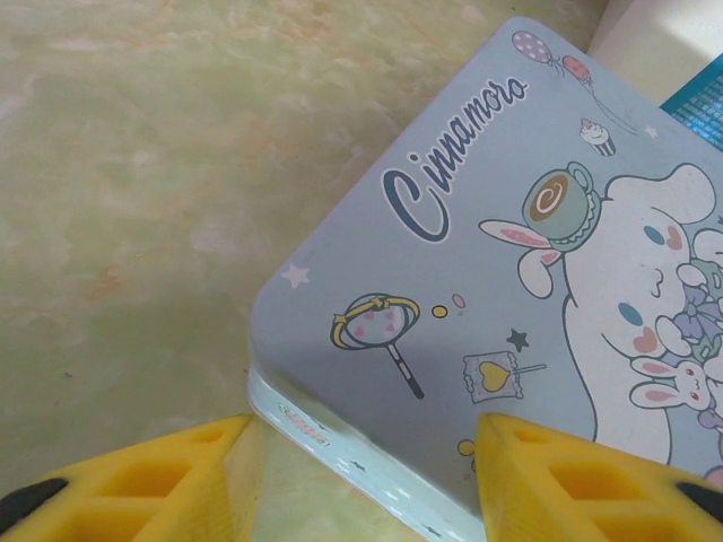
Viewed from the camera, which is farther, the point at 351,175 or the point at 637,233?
the point at 351,175

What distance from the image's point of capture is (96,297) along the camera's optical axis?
158 mm

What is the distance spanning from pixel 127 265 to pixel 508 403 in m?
0.142

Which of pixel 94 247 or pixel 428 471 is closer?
pixel 428 471

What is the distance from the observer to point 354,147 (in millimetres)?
223

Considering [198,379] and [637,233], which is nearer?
[637,233]

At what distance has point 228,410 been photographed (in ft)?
0.506

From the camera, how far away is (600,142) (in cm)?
14.9

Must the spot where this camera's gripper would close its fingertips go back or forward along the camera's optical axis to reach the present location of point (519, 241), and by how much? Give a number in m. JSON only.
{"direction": "forward", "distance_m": 0.025}

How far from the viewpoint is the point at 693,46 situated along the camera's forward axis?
9.41 inches

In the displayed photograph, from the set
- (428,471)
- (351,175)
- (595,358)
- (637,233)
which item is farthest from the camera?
(351,175)

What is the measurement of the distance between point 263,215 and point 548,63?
0.126 metres

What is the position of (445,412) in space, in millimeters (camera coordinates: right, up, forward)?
(18, -30, 94)

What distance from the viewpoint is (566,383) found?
4.14 inches

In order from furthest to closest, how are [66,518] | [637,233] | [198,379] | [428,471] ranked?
1. [198,379]
2. [637,233]
3. [428,471]
4. [66,518]

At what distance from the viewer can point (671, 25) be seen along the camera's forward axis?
236 mm

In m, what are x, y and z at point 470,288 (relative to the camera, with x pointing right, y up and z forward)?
(0.027, -0.004, 0.109)

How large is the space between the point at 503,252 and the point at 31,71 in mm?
212

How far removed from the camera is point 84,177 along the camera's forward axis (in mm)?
177

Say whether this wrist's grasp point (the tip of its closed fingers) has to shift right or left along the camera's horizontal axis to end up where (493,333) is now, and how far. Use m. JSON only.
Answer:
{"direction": "right", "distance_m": 0.030}

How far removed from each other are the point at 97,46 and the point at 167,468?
0.704 feet

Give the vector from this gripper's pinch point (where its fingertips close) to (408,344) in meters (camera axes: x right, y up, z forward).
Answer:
(0.009, 0.013, 0.003)

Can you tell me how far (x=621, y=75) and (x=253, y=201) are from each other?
0.238 meters

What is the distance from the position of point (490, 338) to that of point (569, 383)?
0.88 inches

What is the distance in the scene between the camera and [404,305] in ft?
0.334

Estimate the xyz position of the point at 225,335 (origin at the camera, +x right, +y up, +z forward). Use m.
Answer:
(-0.051, -0.024, 0.165)

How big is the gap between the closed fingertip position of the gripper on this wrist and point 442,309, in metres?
0.029
